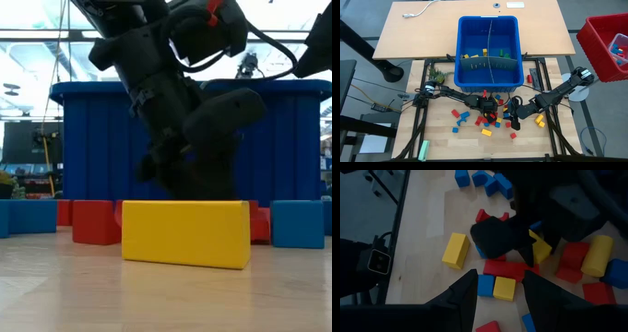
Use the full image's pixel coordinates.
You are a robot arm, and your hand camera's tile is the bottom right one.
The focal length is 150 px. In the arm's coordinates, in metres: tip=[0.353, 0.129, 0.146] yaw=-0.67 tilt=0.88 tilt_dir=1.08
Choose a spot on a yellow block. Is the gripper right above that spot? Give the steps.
Yellow block: pixel (503, 288)
Where the gripper would land: (510, 305)
Gap right in the picture: about -0.007 m
Gap up in the picture: about 0.020 m
Picture right, in the arm's axes = (cos(yaw), sin(yaw)) = (cos(-0.67), sin(-0.67)) = (0.784, -0.621)
Picture up, in the arm's axes = (-sin(yaw), cos(yaw)) = (0.621, 0.784)
Move = gap right * picture right + gap up * picture up = -0.007 * (0.784, -0.621) + 0.020 * (0.621, 0.784) = (0.007, 0.020) m
Target = tip + move = (0.353, 0.129) + (0.007, 0.020) = (0.360, 0.149) m
Length of the move = sqrt(0.007^2 + 0.020^2) = 0.021 m
Lined up (within 0.02 m)? 0.021 >= 0.02, so no
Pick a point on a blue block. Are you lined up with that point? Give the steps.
Blue block: pixel (485, 284)
Where the gripper would land: (510, 305)
Gap right in the picture: about -0.035 m
Gap up in the picture: about 0.027 m
Picture right, in the arm's axes = (cos(yaw), sin(yaw)) = (cos(-0.67), sin(-0.67)) = (0.784, -0.621)
Picture up, in the arm's axes = (-sin(yaw), cos(yaw)) = (0.621, 0.784)
Move = gap right * picture right + gap up * picture up = -0.035 * (0.784, -0.621) + 0.027 * (0.621, 0.784) = (-0.011, 0.043) m
Target = tip + move = (0.353, 0.129) + (-0.011, 0.043) = (0.342, 0.172) m
Length of the move = sqrt((-0.011)^2 + 0.043^2) = 0.044 m
Lined up (within 0.02 m)? 0.044 >= 0.02, so no
